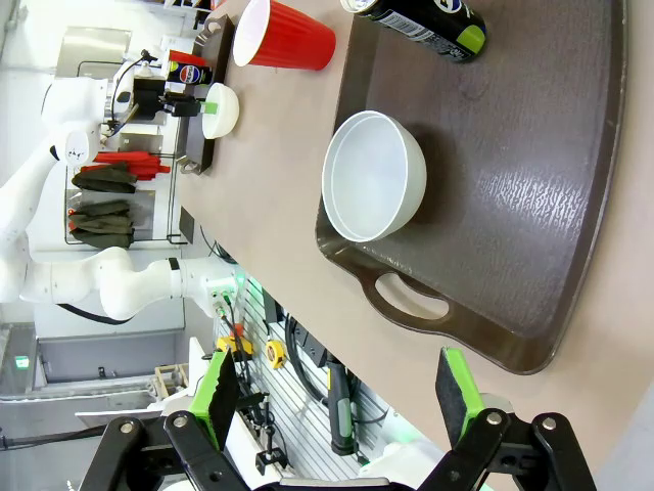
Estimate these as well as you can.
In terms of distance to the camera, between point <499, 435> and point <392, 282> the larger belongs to point <392, 282>.
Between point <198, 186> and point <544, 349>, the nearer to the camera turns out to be point <544, 349>.
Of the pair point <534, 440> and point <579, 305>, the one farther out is point <579, 305>.
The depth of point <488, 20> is 25 centimeters.
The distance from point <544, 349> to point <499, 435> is 18 centimeters.
